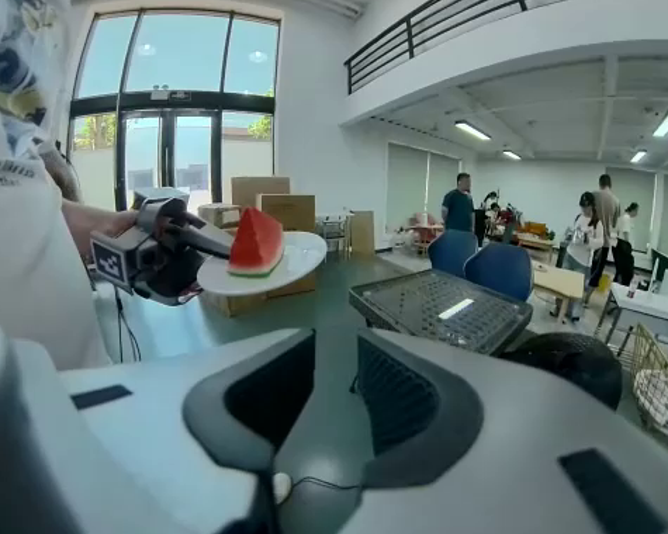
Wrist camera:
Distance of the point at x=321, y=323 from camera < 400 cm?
Yes

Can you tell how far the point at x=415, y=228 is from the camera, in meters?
4.734 m

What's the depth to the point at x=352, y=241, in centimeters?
409.6 cm

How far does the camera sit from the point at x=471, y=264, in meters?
1.244 m

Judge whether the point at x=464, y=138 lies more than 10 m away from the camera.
No

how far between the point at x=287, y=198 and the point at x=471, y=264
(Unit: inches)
65.4 in

